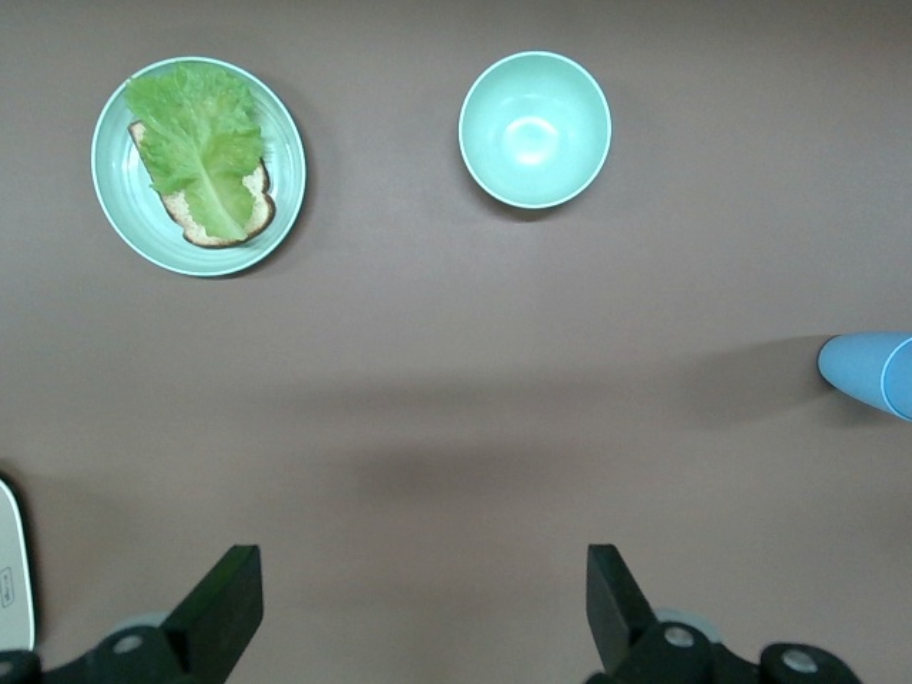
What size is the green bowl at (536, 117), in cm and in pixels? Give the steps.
Physical span: about 13.5 cm
Edge pixels: (535, 52), (535, 208)
Span in the image = 208 - 52 = 156 px
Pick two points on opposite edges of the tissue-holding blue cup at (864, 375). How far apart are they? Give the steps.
Physical span: about 6.8 cm
Edge pixels: (864, 332), (864, 402)
Span in the image = 402 - 332 = 70 px
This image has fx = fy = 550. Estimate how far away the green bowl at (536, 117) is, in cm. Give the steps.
Distance = focal length * physical span / span in the image = 550 * 13.5 / 156 = 47.6 cm
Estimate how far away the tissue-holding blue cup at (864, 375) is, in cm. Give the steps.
Distance = focal length * physical span / span in the image = 550 * 6.8 / 70 = 53.4 cm
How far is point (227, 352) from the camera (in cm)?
56.2
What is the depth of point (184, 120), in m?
0.503
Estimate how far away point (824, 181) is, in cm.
54.4
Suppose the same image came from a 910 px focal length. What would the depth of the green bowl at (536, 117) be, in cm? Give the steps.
Distance = focal length * physical span / span in the image = 910 * 13.5 / 156 = 78.8 cm
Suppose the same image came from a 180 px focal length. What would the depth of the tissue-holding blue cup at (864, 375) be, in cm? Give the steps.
Distance = focal length * physical span / span in the image = 180 * 6.8 / 70 = 17.5 cm
